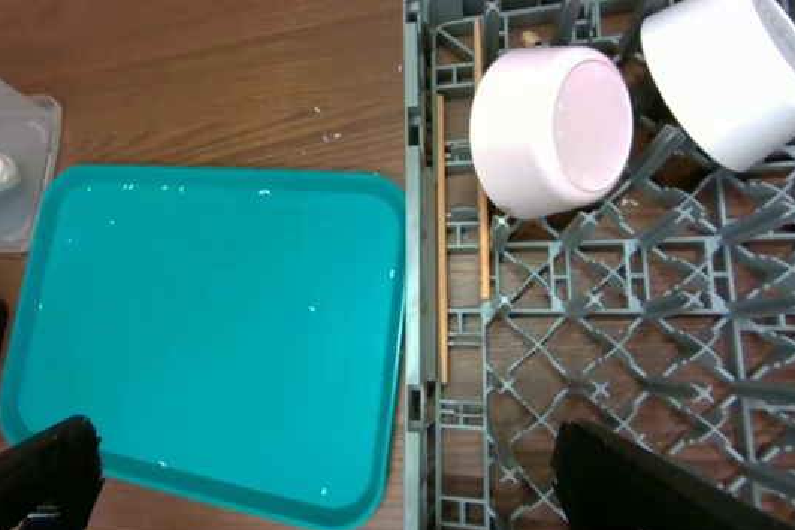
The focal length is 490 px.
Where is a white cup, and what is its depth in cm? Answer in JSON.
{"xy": [552, 118], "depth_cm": 28.3}
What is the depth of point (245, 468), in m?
0.428
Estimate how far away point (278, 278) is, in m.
0.452
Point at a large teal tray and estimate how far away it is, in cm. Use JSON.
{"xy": [206, 330], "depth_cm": 46.3}
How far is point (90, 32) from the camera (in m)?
0.587
